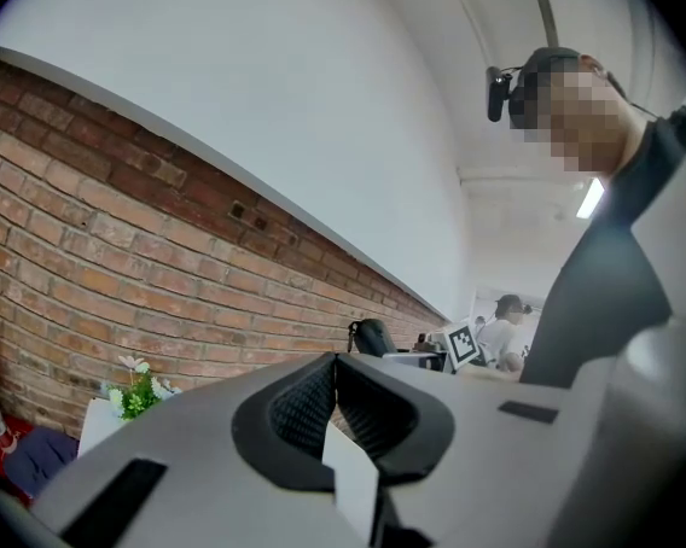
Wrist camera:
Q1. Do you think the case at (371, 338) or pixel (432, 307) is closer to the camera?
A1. the case at (371, 338)

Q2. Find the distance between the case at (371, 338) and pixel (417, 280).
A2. about 88.1 centimeters

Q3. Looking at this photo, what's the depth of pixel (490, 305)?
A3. about 299.6 centimeters

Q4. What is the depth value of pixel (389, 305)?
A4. about 117.7 centimeters

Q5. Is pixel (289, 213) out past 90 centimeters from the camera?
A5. no

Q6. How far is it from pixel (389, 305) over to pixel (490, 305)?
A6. about 314.8 centimeters

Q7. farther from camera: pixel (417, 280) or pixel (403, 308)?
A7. pixel (403, 308)

